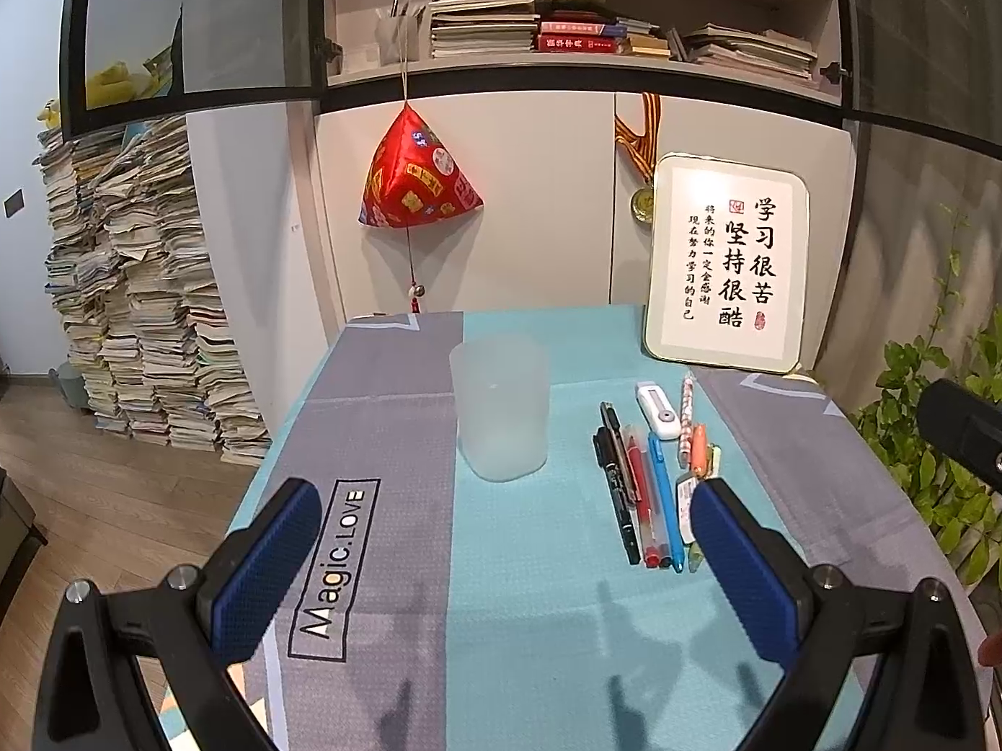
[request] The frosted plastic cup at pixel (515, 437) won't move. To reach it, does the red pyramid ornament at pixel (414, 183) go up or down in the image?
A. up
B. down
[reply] B
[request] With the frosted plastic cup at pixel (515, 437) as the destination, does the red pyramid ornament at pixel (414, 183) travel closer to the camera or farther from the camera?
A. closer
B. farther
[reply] A
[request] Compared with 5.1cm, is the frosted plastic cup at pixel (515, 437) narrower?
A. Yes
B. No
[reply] B
